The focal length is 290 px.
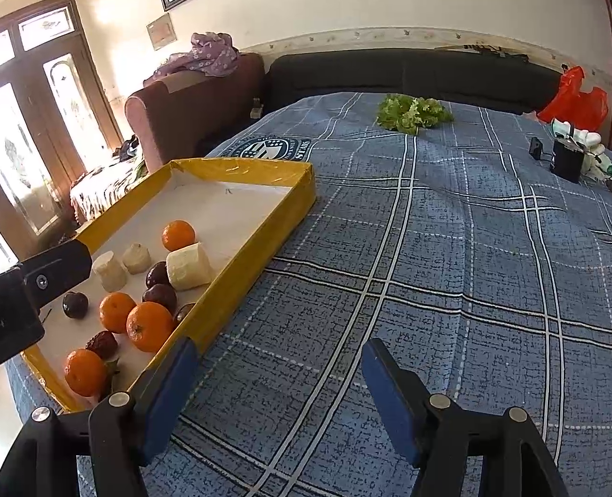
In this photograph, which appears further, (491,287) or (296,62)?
(296,62)

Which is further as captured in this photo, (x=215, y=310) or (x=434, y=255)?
(x=434, y=255)

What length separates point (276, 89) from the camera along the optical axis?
1.54m

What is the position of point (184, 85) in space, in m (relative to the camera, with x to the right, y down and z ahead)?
(-0.576, -0.824, 1.195)

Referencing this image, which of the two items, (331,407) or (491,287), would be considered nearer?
(331,407)

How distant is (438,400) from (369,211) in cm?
23.9

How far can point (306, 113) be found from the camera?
0.59 metres

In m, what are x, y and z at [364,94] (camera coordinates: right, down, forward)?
(0.154, -0.387, 0.653)

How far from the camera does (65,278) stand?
0.278 feet

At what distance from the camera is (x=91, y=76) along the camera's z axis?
2.11 meters

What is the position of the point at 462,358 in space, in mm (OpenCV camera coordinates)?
(103, 69, 160)

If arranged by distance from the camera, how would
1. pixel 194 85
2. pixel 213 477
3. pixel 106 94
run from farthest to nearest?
pixel 106 94 → pixel 194 85 → pixel 213 477

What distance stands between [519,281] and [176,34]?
103.59 inches

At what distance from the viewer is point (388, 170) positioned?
0.34m

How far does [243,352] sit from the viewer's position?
0.621ft

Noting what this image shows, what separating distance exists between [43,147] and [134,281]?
119.62 inches

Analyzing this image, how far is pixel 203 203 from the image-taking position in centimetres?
34.8

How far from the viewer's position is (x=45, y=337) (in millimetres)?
202

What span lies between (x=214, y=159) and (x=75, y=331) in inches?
10.58

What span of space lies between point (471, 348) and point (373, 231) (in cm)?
14.2

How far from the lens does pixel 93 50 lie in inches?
77.19

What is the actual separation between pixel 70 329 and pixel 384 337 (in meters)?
0.29

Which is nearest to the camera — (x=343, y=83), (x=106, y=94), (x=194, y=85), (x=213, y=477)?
(x=213, y=477)
